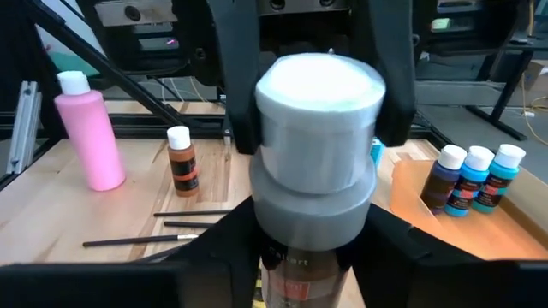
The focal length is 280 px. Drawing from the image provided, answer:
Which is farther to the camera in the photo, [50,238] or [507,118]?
[507,118]

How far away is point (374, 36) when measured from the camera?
0.219ft

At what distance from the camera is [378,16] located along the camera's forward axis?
0.070 metres

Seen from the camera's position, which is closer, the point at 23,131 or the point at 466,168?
the point at 466,168

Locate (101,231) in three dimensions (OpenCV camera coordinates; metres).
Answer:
(-0.218, 0.095, 0.337)

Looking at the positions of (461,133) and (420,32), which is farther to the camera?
(461,133)

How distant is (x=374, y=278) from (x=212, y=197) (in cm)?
34.8

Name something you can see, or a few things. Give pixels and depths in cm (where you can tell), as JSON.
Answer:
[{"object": "small brown bottle", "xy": [182, 161], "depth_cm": 36.7}, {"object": "pink bottle", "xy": [90, 136], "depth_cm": 35.3}, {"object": "orange tray", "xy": [411, 185]}]

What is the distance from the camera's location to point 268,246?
0.079 m

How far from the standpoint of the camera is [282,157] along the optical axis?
0.198ft

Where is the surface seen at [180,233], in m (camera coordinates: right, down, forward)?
(-0.123, 0.099, 0.341)

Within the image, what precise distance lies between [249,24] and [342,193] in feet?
0.162

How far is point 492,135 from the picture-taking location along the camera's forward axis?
8.310ft

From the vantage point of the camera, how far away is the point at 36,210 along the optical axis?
361 mm

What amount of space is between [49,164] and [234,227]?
519 mm

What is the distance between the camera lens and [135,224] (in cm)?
34.9

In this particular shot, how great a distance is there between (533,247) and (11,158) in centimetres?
75.2

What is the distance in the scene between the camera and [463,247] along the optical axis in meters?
0.346
